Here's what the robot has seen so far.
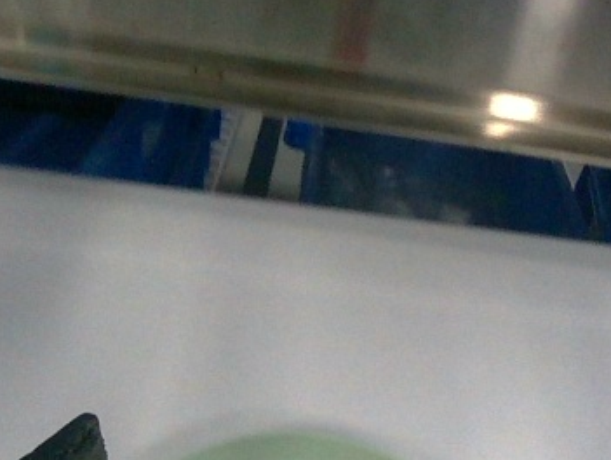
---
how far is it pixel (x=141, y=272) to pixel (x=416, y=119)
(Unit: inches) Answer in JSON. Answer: {"answer_in": 6.7}
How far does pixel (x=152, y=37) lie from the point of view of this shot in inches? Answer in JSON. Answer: {"answer_in": 13.4}
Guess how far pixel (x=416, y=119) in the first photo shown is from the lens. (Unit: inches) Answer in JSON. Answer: {"answer_in": 14.1}
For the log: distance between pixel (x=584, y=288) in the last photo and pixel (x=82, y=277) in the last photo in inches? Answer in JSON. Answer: {"answer_in": 11.4}
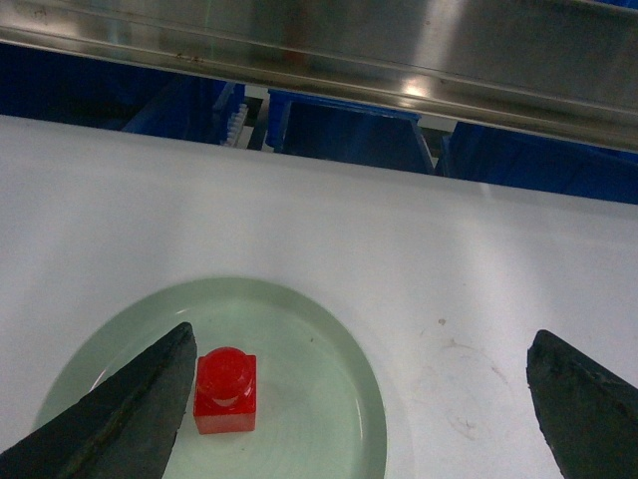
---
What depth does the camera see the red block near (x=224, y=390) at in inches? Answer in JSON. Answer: {"answer_in": 7.5}
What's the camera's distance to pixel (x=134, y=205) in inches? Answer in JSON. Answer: {"answer_in": 12.9}
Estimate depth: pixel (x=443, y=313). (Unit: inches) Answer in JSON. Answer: {"answer_in": 12.2}
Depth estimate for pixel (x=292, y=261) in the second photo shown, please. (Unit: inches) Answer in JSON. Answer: {"answer_in": 12.4}
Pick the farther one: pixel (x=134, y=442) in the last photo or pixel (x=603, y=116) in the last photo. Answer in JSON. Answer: {"answer": "pixel (x=603, y=116) in the last photo"}
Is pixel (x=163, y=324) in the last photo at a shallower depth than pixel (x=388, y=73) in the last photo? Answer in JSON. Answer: {"answer": true}
